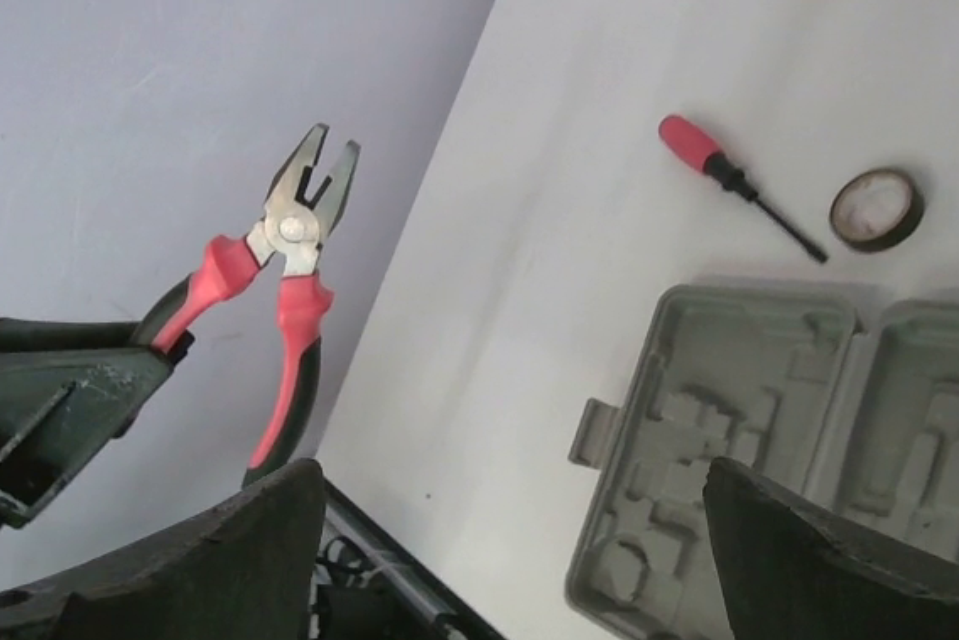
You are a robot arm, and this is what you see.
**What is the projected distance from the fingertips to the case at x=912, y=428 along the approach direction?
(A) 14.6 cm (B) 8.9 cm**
B

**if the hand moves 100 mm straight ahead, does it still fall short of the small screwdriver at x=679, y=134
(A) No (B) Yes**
B

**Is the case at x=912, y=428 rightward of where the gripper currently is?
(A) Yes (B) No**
A

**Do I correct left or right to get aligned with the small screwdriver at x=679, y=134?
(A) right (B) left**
A

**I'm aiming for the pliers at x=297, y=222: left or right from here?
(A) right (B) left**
B

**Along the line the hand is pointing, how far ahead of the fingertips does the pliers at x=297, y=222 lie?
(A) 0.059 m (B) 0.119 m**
B

